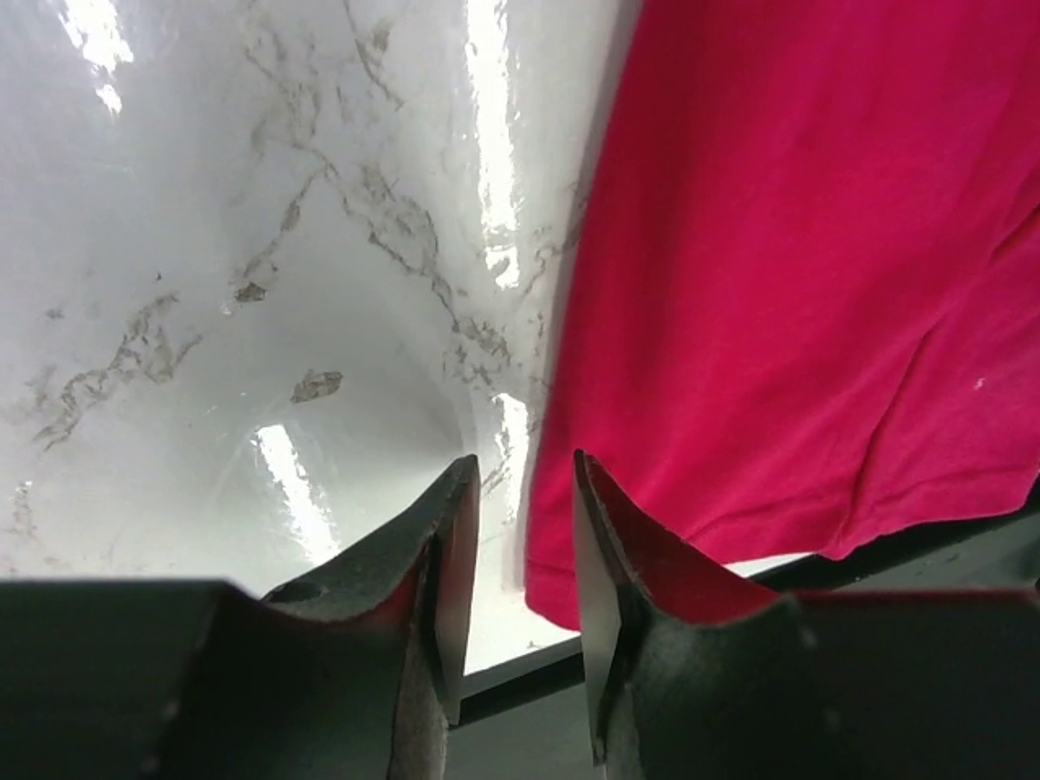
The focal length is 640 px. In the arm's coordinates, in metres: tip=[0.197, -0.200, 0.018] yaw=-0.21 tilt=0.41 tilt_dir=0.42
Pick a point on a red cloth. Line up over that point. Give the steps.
Red cloth: pixel (800, 361)
Where the gripper would land: (506, 442)
Offset right in the image ≈ 0.081 m
Offset up in the image ≈ 0.008 m
Image right, in the arm's axes = (cos(yaw), sin(yaw)) = (cos(-0.21), sin(-0.21)) = (0.978, -0.208)
Image up, in the arm's axes = (-sin(yaw), cos(yaw)) = (0.208, 0.978)
Move = offset right × image right + offset up × image up = 0.081 × (0.978, -0.208) + 0.008 × (0.208, 0.978) = (0.081, -0.009) m
New position = tip + move = (0.197, -0.200) + (0.081, -0.009) = (0.278, -0.209) m
Distance to move = √(0.081² + (-0.009)²) = 0.081 m
Lined up to begin with (within 0.02 m)? 0.081 ≥ 0.02, so no
